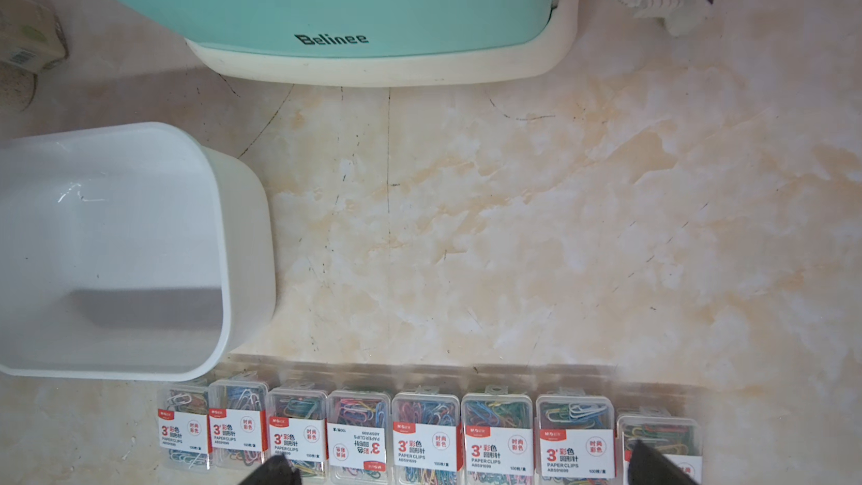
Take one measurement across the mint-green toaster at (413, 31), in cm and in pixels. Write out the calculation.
Actual span ≈ 25.9 cm
Edge pixels: (171, 31), (577, 31)
Span in the image = 577 − 171 = 406 px
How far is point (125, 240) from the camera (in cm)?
31.5
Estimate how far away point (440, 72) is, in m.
0.231
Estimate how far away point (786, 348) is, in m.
0.233
